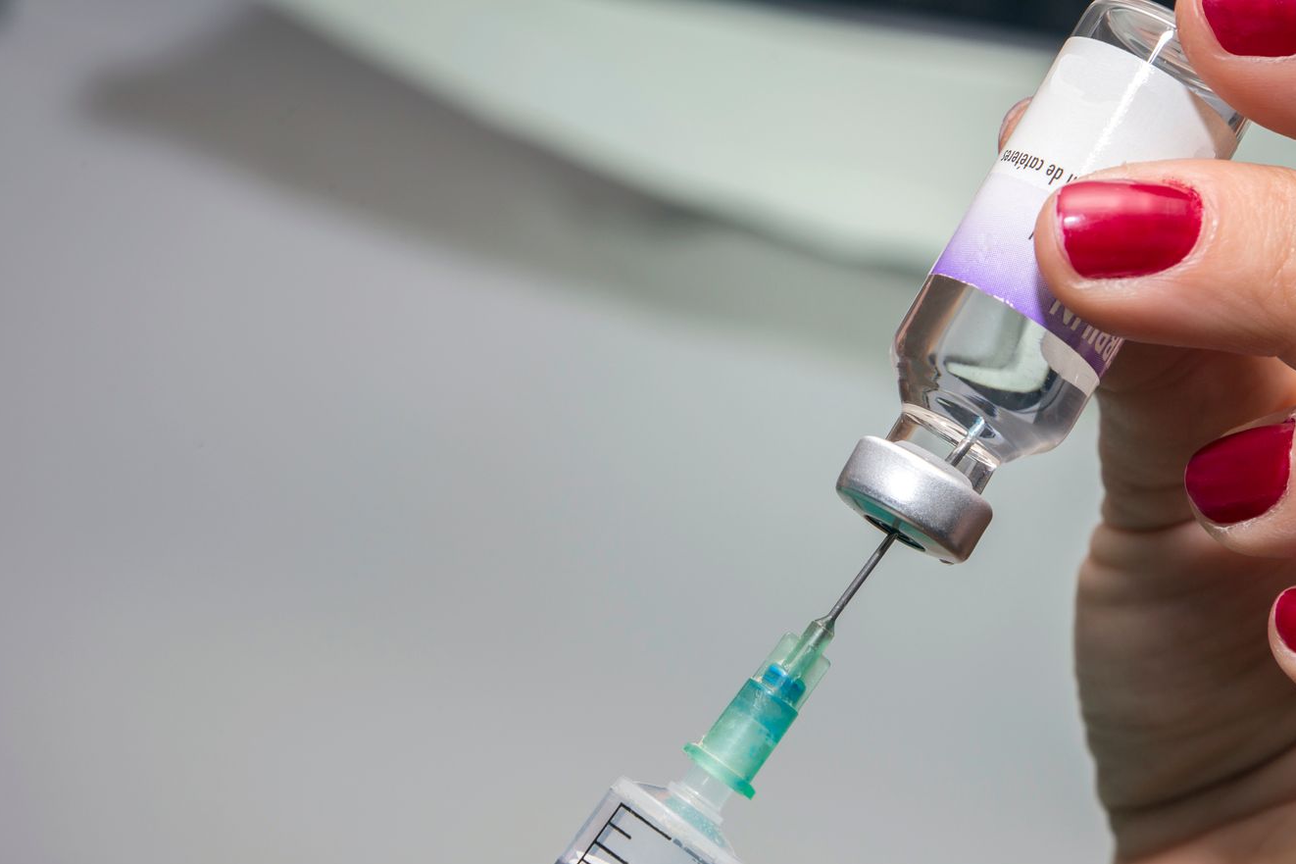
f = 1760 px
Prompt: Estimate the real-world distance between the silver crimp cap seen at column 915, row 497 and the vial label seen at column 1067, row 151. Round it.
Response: 3 centimetres

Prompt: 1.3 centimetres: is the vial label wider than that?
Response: yes

